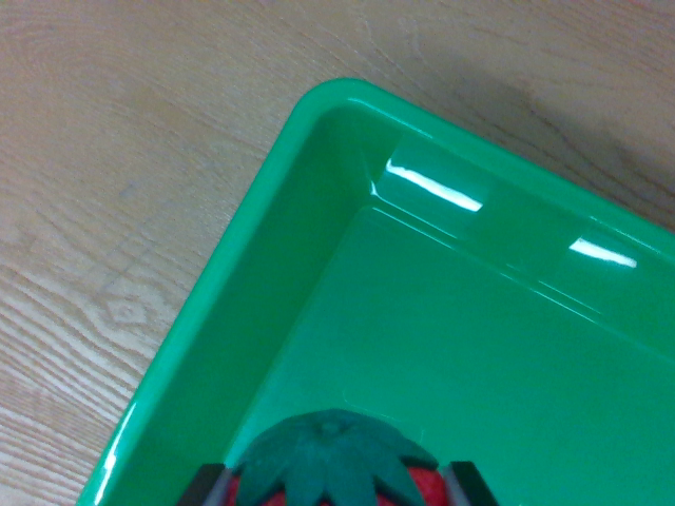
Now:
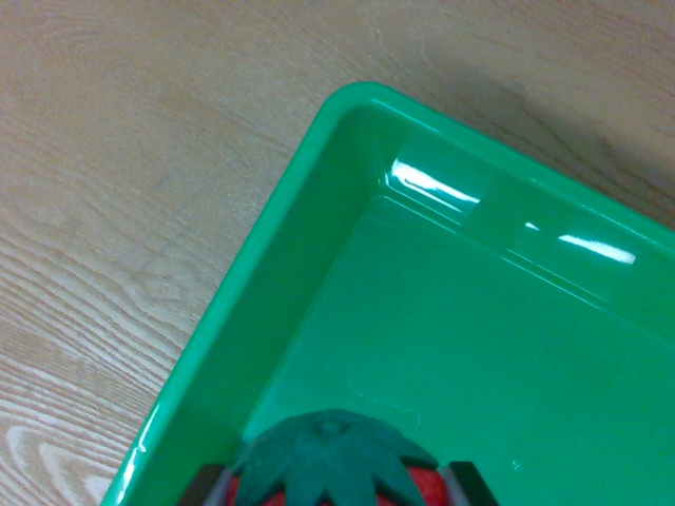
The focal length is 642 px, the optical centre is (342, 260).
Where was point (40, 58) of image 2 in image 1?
out of view
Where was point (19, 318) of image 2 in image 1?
out of view
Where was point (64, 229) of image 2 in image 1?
[18, 245]
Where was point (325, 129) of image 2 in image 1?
[299, 133]
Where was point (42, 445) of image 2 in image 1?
out of view
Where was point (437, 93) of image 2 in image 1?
[431, 91]
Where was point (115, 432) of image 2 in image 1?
[75, 472]
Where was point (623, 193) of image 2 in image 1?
[641, 202]
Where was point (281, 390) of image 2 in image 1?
[258, 426]
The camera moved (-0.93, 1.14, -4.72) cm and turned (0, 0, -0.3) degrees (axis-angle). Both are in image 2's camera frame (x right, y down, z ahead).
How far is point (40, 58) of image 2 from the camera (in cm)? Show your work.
Match in image 1: out of view, so can't triangulate
Depth: about 47.3 cm
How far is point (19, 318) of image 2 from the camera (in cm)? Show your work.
Match in image 1: out of view, so can't triangulate
Depth: about 46.9 cm
